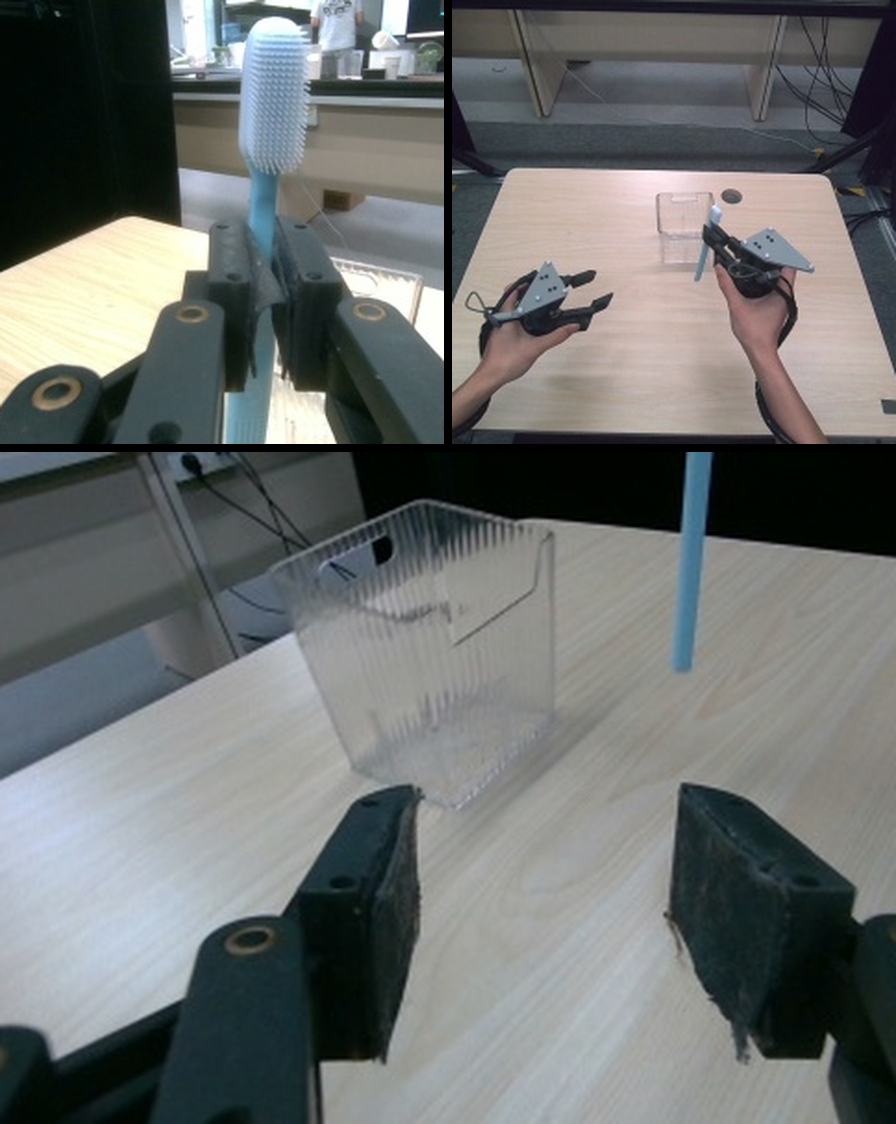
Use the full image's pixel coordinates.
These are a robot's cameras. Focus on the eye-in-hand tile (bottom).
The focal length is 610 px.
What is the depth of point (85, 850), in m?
0.320
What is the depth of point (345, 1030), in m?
0.075
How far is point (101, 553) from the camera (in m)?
1.248
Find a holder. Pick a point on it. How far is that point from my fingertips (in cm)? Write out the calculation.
Where the fingertips would meet: pixel (550, 828), depth ≈ 11.4 cm
Holder: pixel (429, 643), depth ≈ 24.7 cm
Ahead = object depth - fingertip depth = 24.7 - 11.4 = 13.3 cm
Right of the fingertips ≈ -3.7 cm
Down from the fingertips ≈ -6.6 cm
Total distance = sqrt(ahead^2 + right^2 + down^2) = sqrt(13.3^2 + (-3.7)^2 + (-6.6)^2) = 15.3 cm
